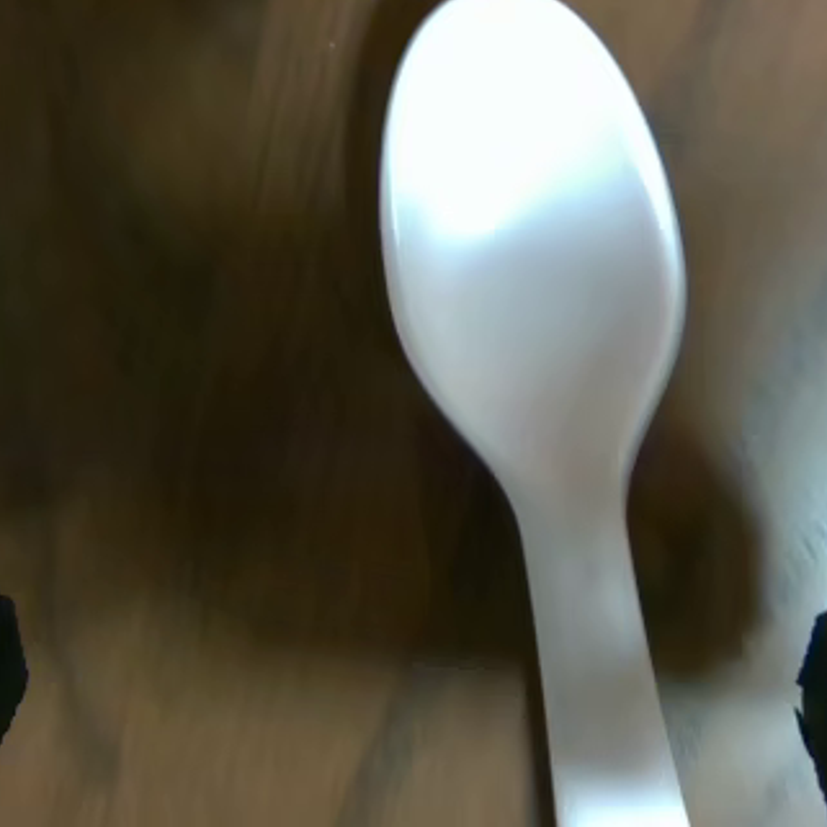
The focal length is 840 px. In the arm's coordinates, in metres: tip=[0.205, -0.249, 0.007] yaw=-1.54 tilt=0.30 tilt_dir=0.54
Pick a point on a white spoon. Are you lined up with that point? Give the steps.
White spoon: pixel (534, 269)
Going straight down, the gripper lands at: (424, 596)
Error right in the picture ≈ 0.013 m
Error up in the picture ≈ 0.045 m
Picture right, in the arm's axes = (cos(yaw), sin(yaw)) = (cos(-1.54), sin(-1.54)) = (0.031, -1.000)
Picture up, in the arm's axes = (-sin(yaw), cos(yaw)) = (1.000, 0.031)
Move = error right * picture right + error up * picture up = 0.013 * (0.031, -1.000) + 0.045 * (1.000, 0.031) = (0.045, -0.012) m
Goal = tip + move = (0.205, -0.249) + (0.045, -0.012) = (0.250, -0.261) m
Distance to move = sqrt(0.045^2 + (-0.012)^2) = 0.047 m
Lined up (within 0.02 m)? 0.047 >= 0.02, so no
